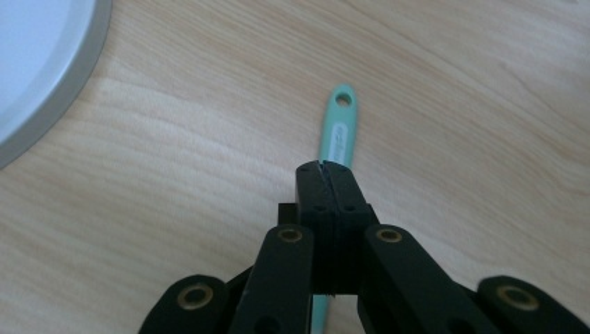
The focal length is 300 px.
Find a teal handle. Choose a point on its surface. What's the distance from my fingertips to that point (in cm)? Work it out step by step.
Where the fingertips would meet: at (318, 190), depth: about 11.2 cm
Teal handle: at (338, 134), depth: about 13.6 cm
Ahead = object depth - fingertip depth = 13.6 - 11.2 = 2.4 cm
Right of the fingertips: about 1.1 cm
Down from the fingertips: about -2.3 cm
Total distance = sqrt(ahead^2 + right^2 + down^2) = sqrt(2.4^2 + 1.1^2 + (-2.3)^2) = 3.5 cm
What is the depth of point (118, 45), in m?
0.15
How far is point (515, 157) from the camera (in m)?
0.14
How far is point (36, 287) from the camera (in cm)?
12.2
